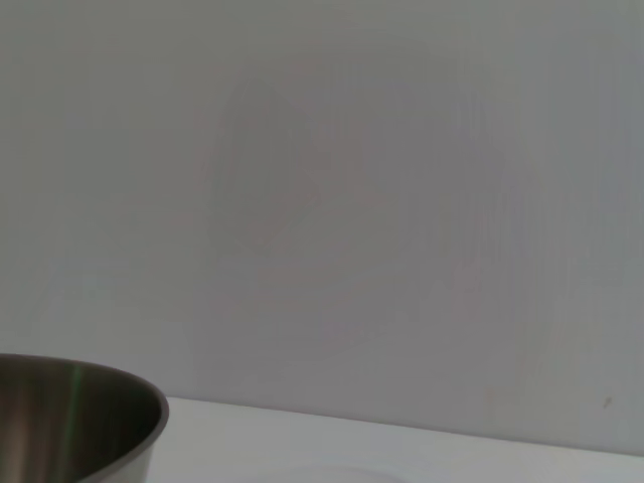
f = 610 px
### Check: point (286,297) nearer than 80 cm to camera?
Yes

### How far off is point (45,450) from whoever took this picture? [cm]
29.7

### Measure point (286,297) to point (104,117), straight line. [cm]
21.9

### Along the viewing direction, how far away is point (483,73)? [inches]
17.9

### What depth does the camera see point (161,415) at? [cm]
25.2

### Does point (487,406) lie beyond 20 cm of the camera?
Yes

